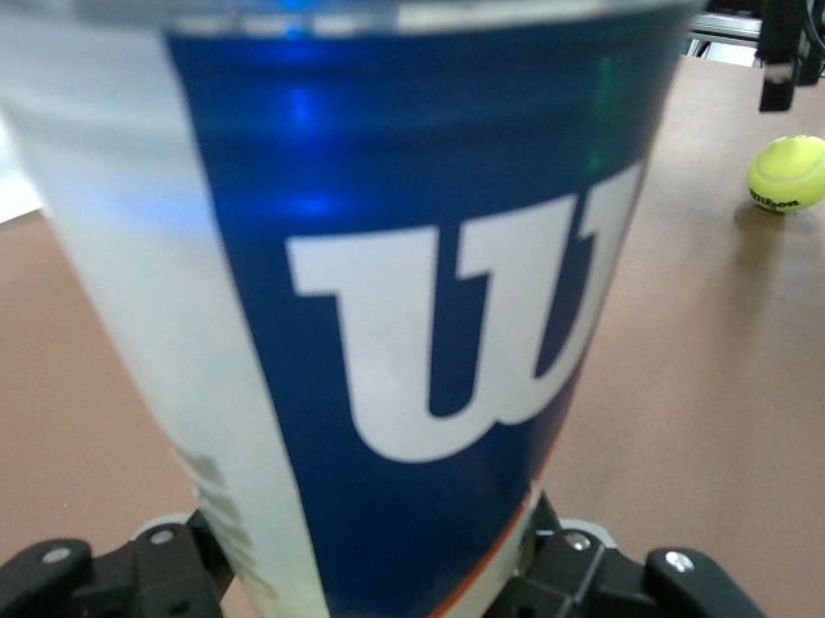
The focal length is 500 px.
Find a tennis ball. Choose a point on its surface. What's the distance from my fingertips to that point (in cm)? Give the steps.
Where the fingertips would meet: pixel (385, 503), depth ≈ 16.4 cm
Tennis ball: pixel (786, 173), depth ≈ 43.1 cm
Forward = object depth − fingertip depth = 43.1 − 16.4 = 26.7 cm
Right of the fingertips ≈ 33.3 cm
Down from the fingertips ≈ -18.5 cm
Straight-line distance = √(forward² + right² + down²) = √(26.7² + 33.3² + (-18.5)²) = 46.5 cm
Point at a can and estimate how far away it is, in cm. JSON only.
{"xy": [342, 218], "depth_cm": 6.4}
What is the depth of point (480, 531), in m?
0.10
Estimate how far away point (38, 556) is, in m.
0.10
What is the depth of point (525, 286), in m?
0.08
